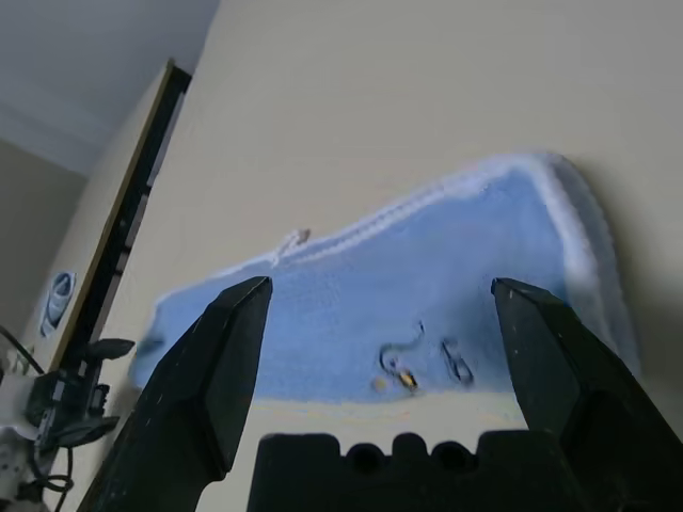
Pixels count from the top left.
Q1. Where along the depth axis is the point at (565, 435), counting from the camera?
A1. approximately 8.0 cm

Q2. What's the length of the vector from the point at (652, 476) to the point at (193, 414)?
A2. approximately 7.5 cm

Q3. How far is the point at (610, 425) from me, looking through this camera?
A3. approximately 7.2 cm

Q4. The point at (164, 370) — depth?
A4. approximately 8.1 cm

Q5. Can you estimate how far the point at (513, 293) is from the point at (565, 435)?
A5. approximately 3.9 cm

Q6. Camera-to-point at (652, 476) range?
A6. approximately 6.4 cm

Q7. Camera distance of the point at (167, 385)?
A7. approximately 7.7 cm

